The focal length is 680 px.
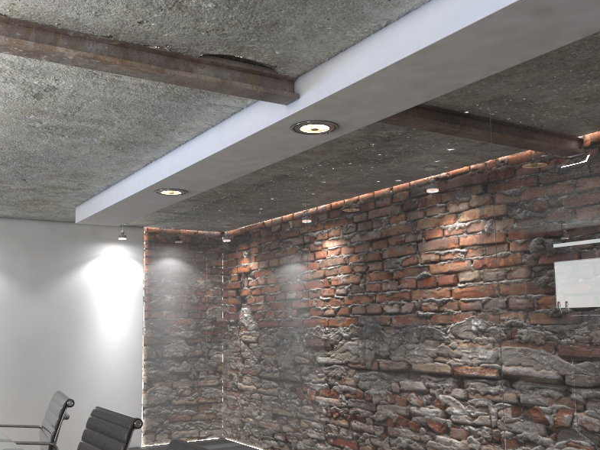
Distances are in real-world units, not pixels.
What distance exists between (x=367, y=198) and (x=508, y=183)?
97 centimetres

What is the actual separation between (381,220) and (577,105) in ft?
4.02

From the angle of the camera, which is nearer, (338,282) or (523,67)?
(523,67)

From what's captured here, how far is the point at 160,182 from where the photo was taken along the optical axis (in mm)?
4005

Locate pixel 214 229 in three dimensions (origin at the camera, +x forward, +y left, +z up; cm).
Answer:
(537, 68, -4)

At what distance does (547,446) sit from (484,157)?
1.25 metres

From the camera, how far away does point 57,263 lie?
6253mm

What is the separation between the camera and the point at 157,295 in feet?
20.8

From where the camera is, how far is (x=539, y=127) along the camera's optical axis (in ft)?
9.30

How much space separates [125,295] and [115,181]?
2232 millimetres

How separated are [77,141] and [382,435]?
2.24m

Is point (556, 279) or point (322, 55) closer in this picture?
point (322, 55)

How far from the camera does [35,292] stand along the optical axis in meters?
6.11

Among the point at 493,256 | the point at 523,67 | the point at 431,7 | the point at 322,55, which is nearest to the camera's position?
the point at 431,7

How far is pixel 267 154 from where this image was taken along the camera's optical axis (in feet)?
11.2

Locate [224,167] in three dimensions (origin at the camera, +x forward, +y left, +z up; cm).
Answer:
(366, 41, 31)

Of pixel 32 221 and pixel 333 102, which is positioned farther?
pixel 32 221

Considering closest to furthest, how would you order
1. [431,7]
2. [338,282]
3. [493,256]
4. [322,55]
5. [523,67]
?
[431,7], [322,55], [523,67], [493,256], [338,282]

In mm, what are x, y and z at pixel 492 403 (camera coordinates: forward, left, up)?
(2928, -830, -768)

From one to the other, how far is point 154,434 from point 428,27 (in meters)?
5.11

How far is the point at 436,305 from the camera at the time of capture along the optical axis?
3.26 meters

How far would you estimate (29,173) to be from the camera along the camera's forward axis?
170 inches

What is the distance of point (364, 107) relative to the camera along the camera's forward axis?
8.82 ft
